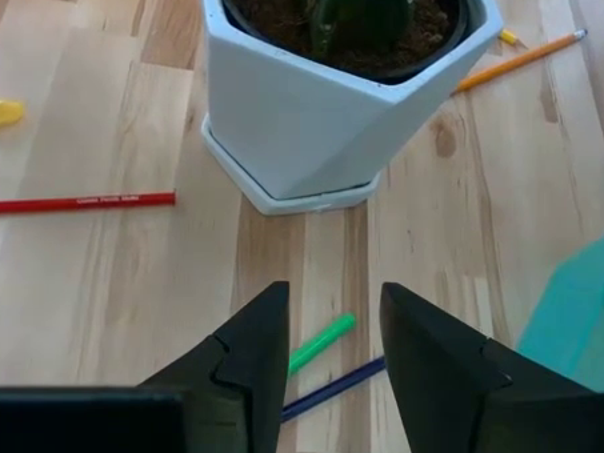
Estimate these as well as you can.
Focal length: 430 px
Question: which one closer to camera, the thin dark pencil near column 332, row 387 or the spot at column 374, row 7? Answer in JSON.
Answer: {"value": "spot at column 374, row 7"}

Question: How far from the thin dark pencil near column 332, row 387 is the short bright green pen near column 320, row 344 (millimeters)? Answer in JSON.
Answer: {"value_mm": 25}

Question: please estimate depth for the short bright green pen near column 320, row 344
I need it in millimeters. Answer in JSON.
Answer: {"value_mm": 258}

Question: Tell me the distance from the viewpoint to the spot at column 375, row 51. I need it in millimeters. Answer in JSON.
Answer: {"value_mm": 194}

Question: Could you estimate how much farther the spot at column 352, row 331 is from the camera than the spot at column 410, row 376 (millimeters)? Answer in JSON.
Answer: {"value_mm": 185}

Question: Need depth of the spot at column 86, row 119 from the camera. I need it in millimeters. Answer in JSON.
Answer: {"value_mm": 285}

Question: Where along the depth axis is the spot at column 292, row 216, counting from the camera (millimeters)? Answer in JSON.
Answer: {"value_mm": 290}

Question: From the spot at column 352, row 331, how far is the spot at column 292, row 216 (millimeters)? Answer in JSON.
Answer: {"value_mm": 84}

